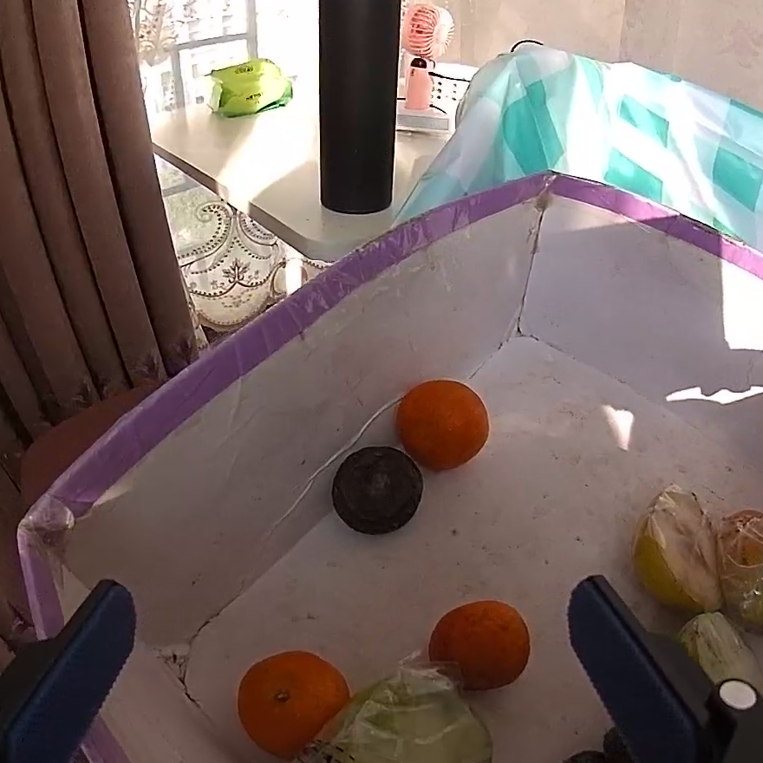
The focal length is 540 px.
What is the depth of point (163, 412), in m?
0.147
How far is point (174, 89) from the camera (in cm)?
93.5
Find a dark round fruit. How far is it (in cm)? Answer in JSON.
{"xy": [377, 489], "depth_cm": 23.7}
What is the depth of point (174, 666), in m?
0.199
